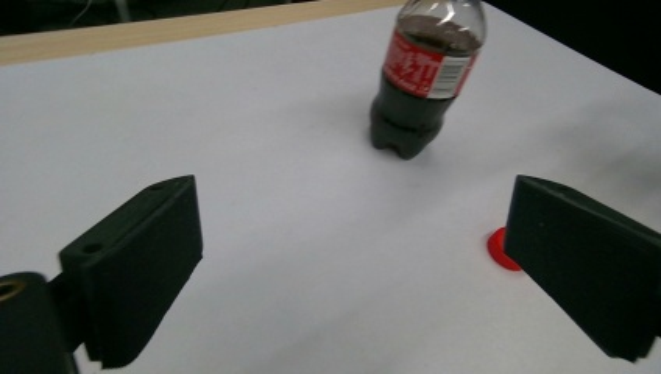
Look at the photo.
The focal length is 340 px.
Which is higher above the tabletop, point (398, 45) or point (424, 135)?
point (398, 45)
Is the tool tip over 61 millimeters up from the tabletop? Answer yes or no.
yes
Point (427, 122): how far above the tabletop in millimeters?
around 41 millimeters
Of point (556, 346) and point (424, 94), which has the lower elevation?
point (556, 346)
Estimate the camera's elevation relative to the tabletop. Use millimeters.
around 193 millimeters
